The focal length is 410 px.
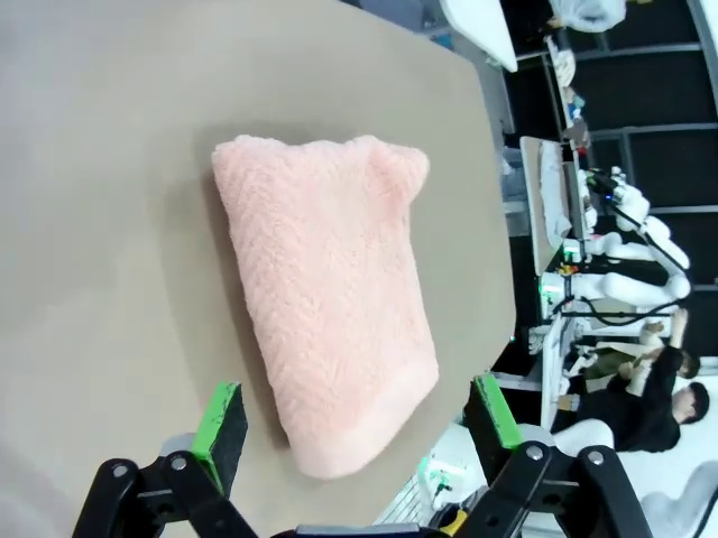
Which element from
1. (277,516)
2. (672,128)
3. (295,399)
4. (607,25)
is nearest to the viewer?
(295,399)

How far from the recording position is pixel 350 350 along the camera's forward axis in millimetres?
294

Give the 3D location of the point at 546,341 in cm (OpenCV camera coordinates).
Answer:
(89.5, 31.1, 176.2)

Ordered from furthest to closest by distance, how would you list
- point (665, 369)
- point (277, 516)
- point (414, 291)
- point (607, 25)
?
point (607, 25) → point (665, 369) → point (414, 291) → point (277, 516)

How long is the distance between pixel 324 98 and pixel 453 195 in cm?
30.0

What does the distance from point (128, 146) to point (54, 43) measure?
9.0 cm

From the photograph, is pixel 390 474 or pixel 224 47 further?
pixel 390 474

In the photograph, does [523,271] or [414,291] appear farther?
[523,271]

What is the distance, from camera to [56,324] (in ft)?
0.597

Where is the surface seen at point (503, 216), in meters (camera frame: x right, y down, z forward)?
(0.307, -0.124, 0.814)

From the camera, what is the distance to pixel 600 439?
0.691 metres

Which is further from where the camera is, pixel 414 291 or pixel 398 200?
pixel 414 291

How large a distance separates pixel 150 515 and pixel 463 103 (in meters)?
0.743

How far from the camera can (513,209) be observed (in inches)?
68.05

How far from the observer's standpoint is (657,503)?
2.180 ft

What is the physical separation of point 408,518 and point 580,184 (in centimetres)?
369.1

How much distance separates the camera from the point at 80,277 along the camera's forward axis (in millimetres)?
195

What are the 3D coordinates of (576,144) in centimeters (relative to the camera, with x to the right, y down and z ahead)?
(218.5, -131.6, 351.1)

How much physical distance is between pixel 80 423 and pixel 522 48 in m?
4.829

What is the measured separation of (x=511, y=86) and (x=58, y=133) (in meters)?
4.794

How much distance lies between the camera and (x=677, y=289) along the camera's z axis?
1376mm

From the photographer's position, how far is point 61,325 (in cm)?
18.4

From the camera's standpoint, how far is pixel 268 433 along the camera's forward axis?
30.6 centimetres
